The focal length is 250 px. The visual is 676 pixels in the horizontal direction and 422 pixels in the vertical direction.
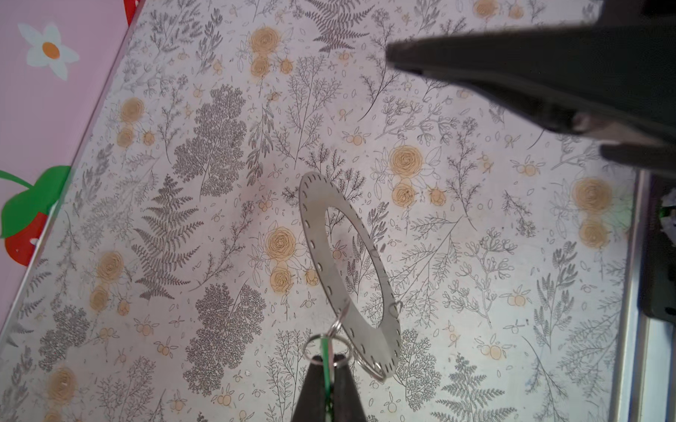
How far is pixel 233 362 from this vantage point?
11.17 inches

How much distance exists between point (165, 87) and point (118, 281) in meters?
0.268

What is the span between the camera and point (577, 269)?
274 millimetres

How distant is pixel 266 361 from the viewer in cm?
28.1

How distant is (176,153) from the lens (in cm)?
35.1

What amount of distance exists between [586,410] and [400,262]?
22.1cm

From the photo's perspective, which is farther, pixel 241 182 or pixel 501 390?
pixel 241 182

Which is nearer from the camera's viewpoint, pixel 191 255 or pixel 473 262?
pixel 473 262

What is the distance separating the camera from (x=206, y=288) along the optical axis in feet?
1.004

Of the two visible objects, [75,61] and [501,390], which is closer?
[501,390]

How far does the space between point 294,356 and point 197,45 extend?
1.440ft

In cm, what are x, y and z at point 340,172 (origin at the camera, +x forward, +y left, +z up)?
(32.2, -0.2, 4.5)

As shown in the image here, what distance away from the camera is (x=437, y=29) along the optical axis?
35.2 cm

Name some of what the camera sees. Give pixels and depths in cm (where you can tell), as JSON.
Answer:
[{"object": "green key tag", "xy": [325, 350], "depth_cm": 8.5}, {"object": "keyring", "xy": [314, 222]}]

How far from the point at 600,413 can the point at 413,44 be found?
37.1 centimetres

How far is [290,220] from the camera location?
31.4 centimetres

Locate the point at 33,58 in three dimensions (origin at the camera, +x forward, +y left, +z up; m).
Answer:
(0.330, 0.405, 0.191)

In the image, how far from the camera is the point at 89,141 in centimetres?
37.2
